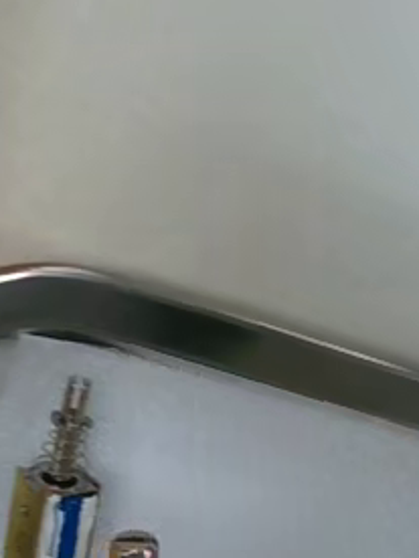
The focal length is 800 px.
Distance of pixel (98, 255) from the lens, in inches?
Around 6.9 inches
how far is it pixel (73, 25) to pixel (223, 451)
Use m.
Around 0.099 meters
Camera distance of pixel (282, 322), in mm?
Around 186 millimeters
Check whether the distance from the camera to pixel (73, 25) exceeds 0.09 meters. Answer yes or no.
Yes
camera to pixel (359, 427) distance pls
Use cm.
Around 19.3 centimeters
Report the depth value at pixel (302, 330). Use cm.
Around 18.7 centimeters
